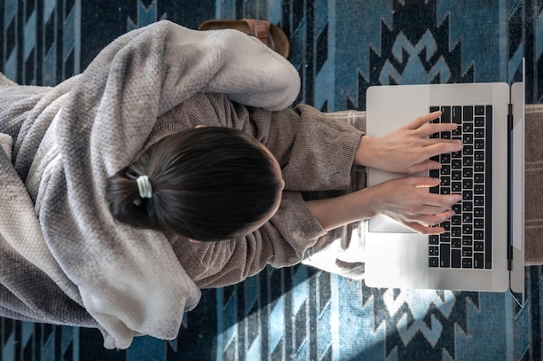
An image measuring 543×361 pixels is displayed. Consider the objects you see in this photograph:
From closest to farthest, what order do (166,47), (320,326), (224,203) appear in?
(224,203), (166,47), (320,326)

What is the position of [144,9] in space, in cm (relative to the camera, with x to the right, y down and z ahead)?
(-36, -49, 160)

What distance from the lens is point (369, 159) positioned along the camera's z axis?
3.29 feet

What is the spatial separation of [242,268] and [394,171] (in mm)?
320

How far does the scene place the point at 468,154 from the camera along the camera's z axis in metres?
1.00

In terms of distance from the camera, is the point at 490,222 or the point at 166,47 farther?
the point at 490,222

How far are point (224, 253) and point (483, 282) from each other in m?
0.48

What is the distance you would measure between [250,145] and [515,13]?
102 centimetres

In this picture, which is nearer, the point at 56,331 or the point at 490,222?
the point at 490,222

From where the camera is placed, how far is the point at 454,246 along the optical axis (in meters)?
1.03

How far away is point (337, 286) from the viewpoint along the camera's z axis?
147cm

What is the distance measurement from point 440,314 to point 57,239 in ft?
3.28

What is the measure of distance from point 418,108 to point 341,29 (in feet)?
1.80

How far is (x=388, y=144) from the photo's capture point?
0.99m

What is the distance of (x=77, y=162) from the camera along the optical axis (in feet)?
2.50

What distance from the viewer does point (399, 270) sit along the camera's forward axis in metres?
1.05

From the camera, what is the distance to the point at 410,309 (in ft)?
4.69

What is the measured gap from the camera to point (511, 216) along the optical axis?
99 centimetres

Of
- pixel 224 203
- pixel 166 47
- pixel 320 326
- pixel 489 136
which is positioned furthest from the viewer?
pixel 320 326

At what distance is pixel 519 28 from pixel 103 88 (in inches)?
43.3

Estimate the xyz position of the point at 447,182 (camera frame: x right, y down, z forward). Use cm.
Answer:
(32, 0, 102)

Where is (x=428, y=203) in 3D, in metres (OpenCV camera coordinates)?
(0.27, 0.04, 0.97)

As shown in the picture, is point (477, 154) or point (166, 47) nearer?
point (166, 47)
